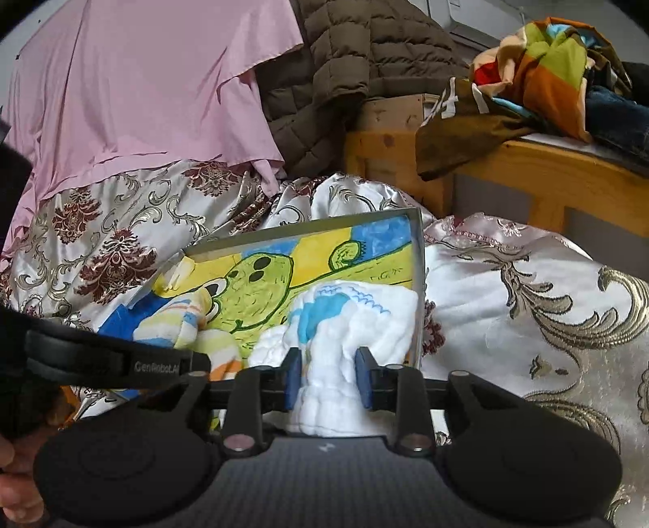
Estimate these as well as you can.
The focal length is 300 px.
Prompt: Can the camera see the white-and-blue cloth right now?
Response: Yes.

